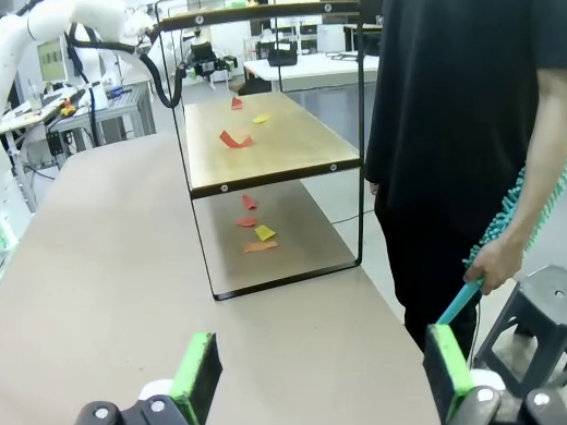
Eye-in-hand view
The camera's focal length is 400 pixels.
Which is the closer of the two, point column 391, row 130 or the teal duster seen at column 495, row 227? Tell me briefly.
=> That would be the teal duster seen at column 495, row 227.
Which is the closer of the two, point column 479, row 335 or point column 383, row 169? Tell me briefly.
=> That would be point column 383, row 169.
Which is the closer of the two, point column 64, row 216 or point column 76, row 262? Tell me briefly.
=> That would be point column 76, row 262.
Which is the closer of the two, point column 533, row 311 or point column 48, row 330? Tell me briefly.
=> That would be point column 48, row 330.
What is the true 3D distance from point column 383, row 169 to the teal duster seen at column 495, row 227 (metres)? Tell me briefly.
=> That's roughly 0.251 m.
